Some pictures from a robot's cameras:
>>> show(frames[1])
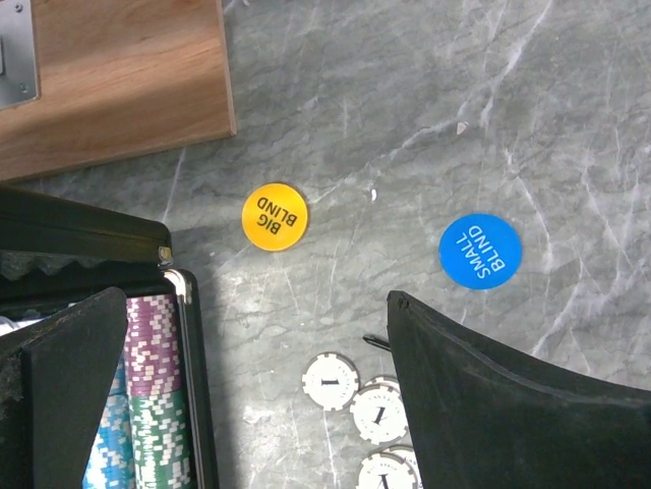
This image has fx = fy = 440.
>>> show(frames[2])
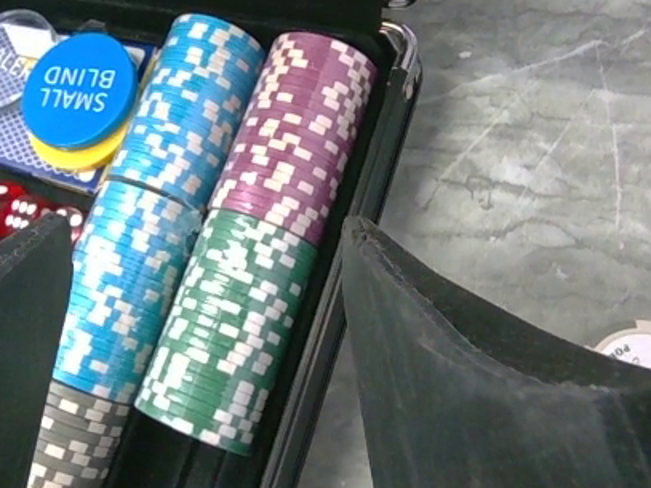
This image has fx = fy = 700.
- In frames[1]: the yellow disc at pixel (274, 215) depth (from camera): 0.329 m.
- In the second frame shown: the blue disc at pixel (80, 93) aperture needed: 0.049 m.
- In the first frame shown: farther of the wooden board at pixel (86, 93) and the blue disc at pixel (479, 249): The wooden board.
